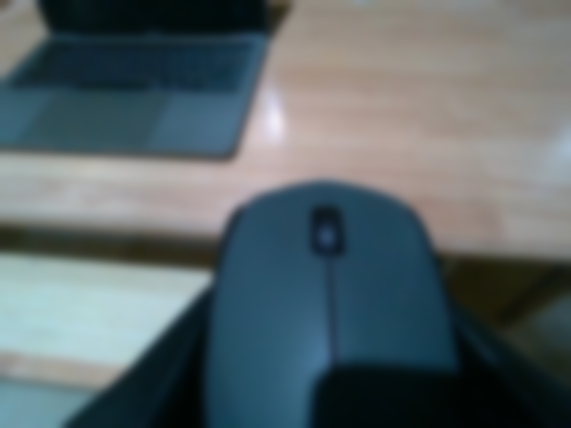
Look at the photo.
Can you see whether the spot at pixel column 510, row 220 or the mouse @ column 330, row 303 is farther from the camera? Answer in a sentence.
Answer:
I'd go with the spot at pixel column 510, row 220.
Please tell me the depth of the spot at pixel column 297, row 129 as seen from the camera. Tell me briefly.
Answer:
Looks like 34.0 centimeters.
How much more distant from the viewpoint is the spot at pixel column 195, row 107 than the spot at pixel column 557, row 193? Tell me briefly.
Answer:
Just about 8.5 centimeters.
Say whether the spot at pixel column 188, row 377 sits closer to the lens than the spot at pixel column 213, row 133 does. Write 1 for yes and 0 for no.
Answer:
1
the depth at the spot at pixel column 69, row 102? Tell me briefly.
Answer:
About 38.2 centimeters from the camera.
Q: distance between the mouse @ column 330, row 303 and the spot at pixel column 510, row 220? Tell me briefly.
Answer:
About 24.5 centimeters, straight-line.
